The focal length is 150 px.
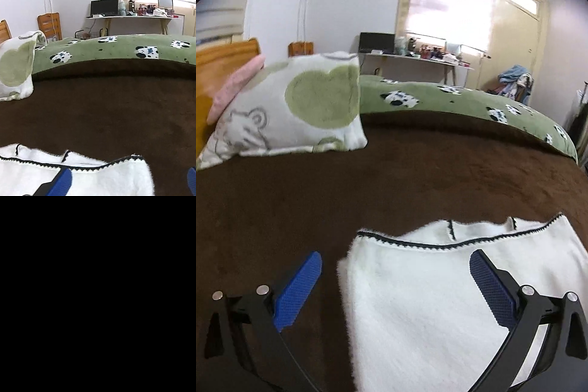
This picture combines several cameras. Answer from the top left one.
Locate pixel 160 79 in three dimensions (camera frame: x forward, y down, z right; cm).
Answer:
(58.5, -8.5, 25.6)

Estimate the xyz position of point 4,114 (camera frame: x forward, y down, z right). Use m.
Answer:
(0.551, 0.046, -0.405)

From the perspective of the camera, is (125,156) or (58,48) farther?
(58,48)

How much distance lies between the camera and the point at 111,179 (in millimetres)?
243

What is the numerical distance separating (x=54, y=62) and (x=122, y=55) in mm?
321

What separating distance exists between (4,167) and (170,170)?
0.399 metres

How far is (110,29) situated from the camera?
181.9cm

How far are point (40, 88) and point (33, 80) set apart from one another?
10.3 centimetres

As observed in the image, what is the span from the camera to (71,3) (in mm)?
1858

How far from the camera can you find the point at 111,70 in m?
0.630

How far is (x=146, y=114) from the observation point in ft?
1.349

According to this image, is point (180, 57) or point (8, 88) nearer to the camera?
point (180, 57)

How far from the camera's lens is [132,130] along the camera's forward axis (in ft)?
1.195

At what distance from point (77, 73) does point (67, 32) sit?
5.691 ft

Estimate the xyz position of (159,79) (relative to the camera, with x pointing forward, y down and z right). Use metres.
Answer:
(0.583, -0.082, 0.250)

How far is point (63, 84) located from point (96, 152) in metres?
0.405

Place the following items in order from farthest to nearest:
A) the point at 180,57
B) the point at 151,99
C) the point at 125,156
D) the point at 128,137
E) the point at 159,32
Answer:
the point at 159,32 > the point at 180,57 > the point at 151,99 > the point at 128,137 > the point at 125,156

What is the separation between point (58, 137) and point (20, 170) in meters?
0.137

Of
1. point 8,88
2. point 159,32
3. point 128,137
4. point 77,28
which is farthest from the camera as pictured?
point 77,28

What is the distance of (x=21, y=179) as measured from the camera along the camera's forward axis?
26.8 cm

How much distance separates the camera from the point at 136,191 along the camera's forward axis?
0.213 m

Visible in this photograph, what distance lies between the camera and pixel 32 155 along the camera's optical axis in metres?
0.327

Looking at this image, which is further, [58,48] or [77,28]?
[77,28]
